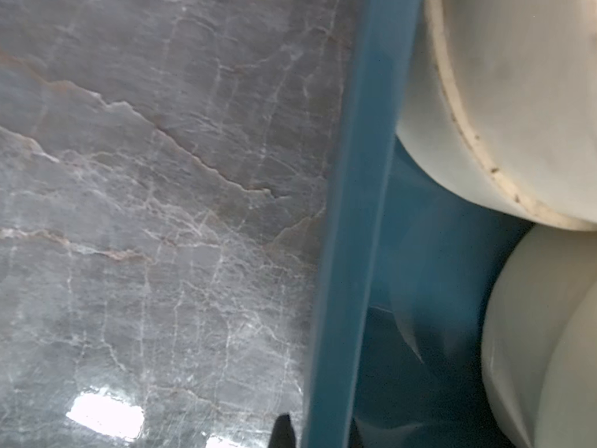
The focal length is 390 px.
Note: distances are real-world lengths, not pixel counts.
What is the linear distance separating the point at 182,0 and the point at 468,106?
8.8 cm

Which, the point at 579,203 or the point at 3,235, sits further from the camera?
the point at 3,235

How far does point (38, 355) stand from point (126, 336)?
0.027 metres

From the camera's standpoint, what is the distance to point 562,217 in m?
0.098

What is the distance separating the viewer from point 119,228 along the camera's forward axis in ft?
0.412

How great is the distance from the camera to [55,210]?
12.2 cm

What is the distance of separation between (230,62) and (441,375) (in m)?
0.136

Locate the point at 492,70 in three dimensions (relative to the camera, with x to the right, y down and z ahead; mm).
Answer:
(41, -30, 79)

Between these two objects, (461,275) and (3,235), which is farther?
(461,275)

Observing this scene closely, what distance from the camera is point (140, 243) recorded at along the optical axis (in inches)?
5.01

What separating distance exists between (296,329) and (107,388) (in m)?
0.066

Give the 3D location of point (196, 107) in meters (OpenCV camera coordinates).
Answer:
(-0.031, -0.034, 0.123)

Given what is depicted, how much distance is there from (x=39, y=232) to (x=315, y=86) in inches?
3.79

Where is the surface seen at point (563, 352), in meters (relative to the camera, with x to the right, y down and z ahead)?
(0.072, 0.032, 0.101)

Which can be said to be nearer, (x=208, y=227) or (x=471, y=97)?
(x=471, y=97)

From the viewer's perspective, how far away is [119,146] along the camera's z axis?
4.78 inches

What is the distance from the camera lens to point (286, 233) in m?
0.135

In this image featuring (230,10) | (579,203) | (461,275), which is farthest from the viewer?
(461,275)

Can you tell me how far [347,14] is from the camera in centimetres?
12.5

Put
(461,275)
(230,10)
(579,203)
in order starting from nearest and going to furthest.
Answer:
(579,203)
(230,10)
(461,275)

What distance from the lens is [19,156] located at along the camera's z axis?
0.386ft

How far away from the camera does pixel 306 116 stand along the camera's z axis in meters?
0.129

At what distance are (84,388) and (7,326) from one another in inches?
1.17
